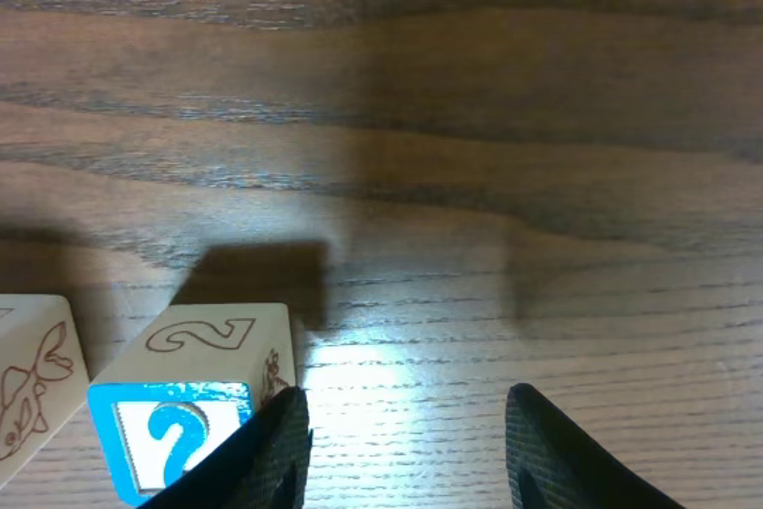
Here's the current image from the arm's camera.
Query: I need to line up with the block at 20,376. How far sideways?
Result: 7.9 cm to the left
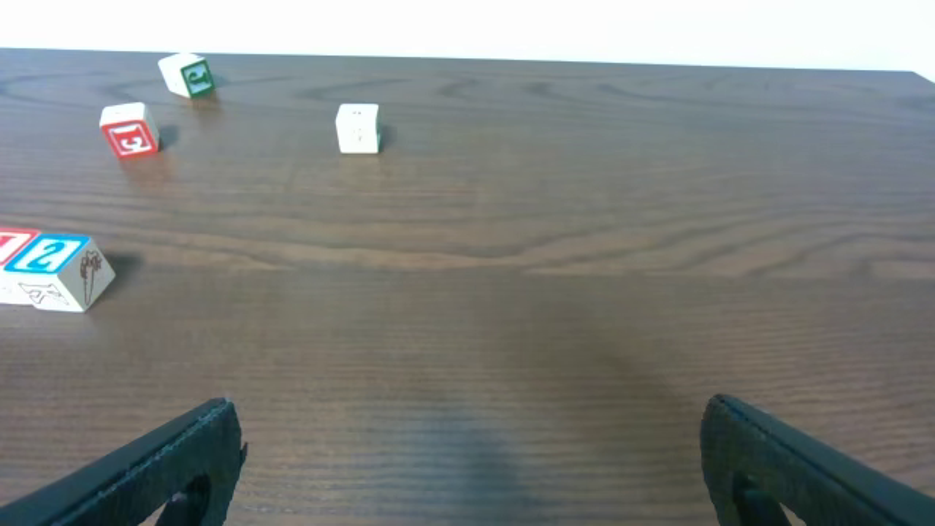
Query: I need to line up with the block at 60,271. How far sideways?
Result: 21.0 cm to the left
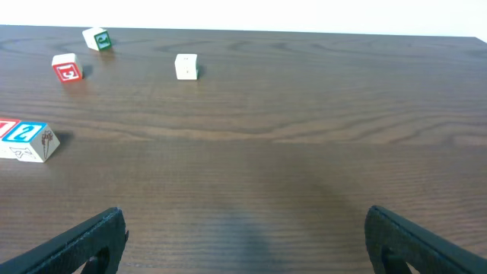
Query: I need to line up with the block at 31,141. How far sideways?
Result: 21.0 cm to the left
